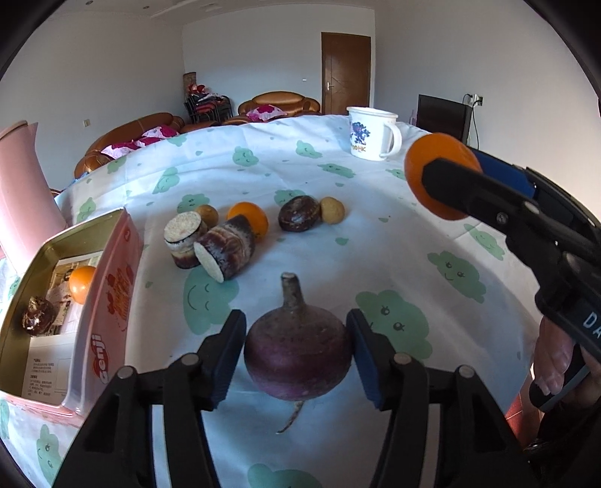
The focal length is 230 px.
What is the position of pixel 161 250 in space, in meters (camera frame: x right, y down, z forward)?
(-0.133, -0.006, 0.203)

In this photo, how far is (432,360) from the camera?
11.6 cm

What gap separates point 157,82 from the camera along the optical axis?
2402 millimetres

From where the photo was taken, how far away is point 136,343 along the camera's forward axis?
0.127 meters

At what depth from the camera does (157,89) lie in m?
2.457

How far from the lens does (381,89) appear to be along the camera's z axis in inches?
116.53

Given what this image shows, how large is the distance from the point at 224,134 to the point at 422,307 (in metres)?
0.427

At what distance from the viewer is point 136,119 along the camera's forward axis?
2.239 m

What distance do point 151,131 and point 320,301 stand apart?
315.3cm

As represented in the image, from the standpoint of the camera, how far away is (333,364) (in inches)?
3.37

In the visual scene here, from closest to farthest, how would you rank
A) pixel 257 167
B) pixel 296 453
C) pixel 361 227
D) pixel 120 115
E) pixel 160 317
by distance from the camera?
pixel 296 453 → pixel 160 317 → pixel 361 227 → pixel 257 167 → pixel 120 115

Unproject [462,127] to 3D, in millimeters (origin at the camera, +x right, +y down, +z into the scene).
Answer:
(1051, -810, 975)

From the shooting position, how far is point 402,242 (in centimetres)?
20.3

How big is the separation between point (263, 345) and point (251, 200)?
0.210 metres

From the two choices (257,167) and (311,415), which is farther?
(257,167)

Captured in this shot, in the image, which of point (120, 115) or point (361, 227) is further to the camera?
point (120, 115)

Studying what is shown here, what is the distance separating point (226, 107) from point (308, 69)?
1617mm

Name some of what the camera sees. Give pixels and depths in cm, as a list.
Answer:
- purple turnip (299, 357): 8.3 cm
- white mug (370, 133): 35.3 cm
- dark round fruit (299, 214): 20.4 cm
- cloud-print tablecloth (376, 240): 20.5 cm
- open pink tin (101, 240): 19.4 cm
